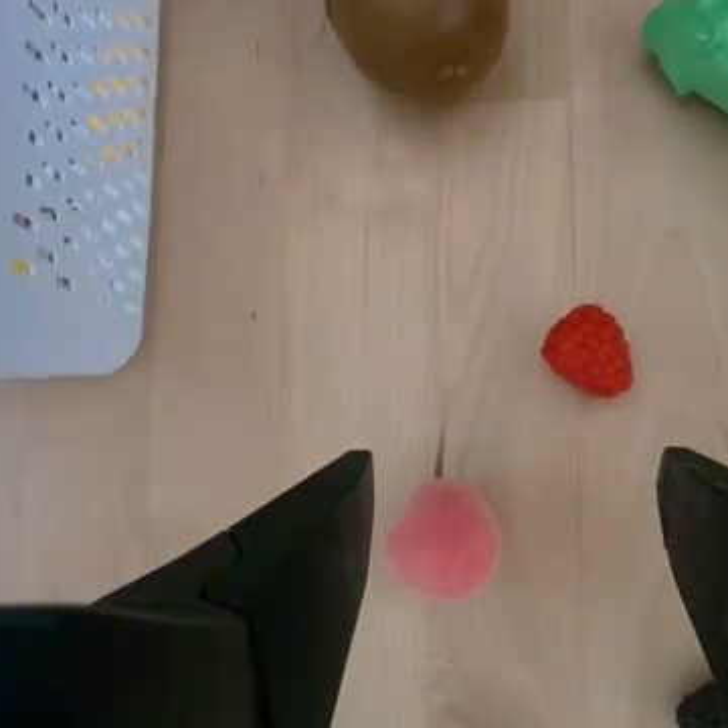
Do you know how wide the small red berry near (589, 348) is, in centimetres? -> ~2.4 centimetres
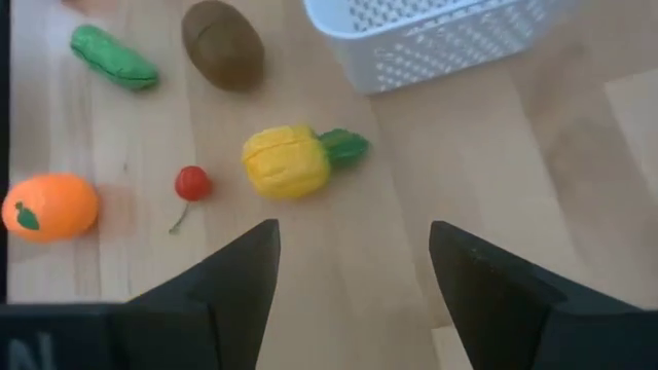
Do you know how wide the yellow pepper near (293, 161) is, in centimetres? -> ~4.3 centimetres
